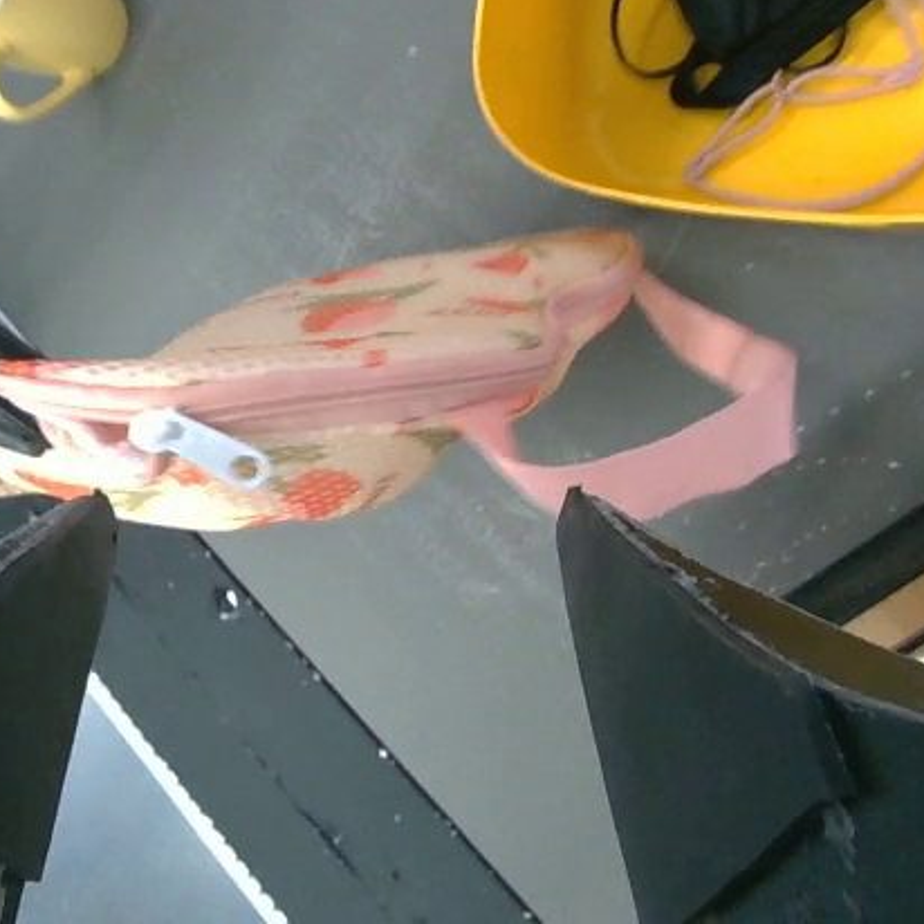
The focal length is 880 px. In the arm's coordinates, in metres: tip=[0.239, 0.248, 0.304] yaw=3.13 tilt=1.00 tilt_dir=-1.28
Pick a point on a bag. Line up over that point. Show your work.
Bag: at (359, 373)
Where the gripper would land: (604, 468)
Gap right in the image ≈ -0.004 m
Gap up in the image ≈ 0.025 m
Image right, in the arm's axes = (cos(yaw), sin(yaw)) = (cos(3.13), sin(3.13)) = (-1.000, 0.012)
Image up, in the arm's axes = (-sin(yaw), cos(yaw)) = (-0.012, -1.000)
Move = gap right × image right + gap up × image up = -0.004 × (-1.000, 0.012) + 0.025 × (-0.012, -1.000) = (0.004, -0.025) m
New position = tip + move = (0.239, 0.248) + (0.004, -0.025) = (0.243, 0.223) m
Length of the move = √(0.004² + (-0.025)²) = 0.025 m
Already lined up (within 0.02 m)? 0.025 ≥ 0.02, so no
